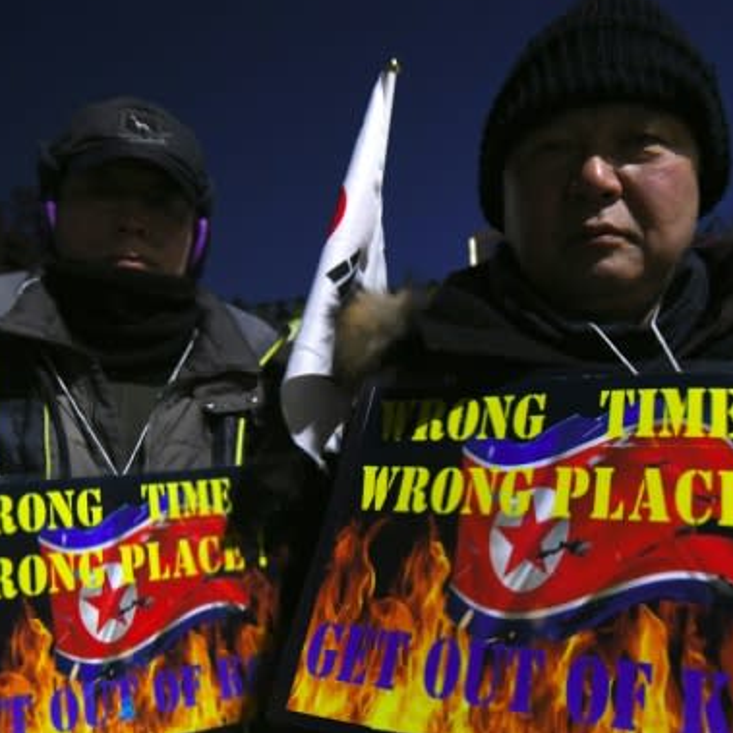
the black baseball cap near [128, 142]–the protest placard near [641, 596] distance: 73.7 centimeters
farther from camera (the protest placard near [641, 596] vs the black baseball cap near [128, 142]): the black baseball cap
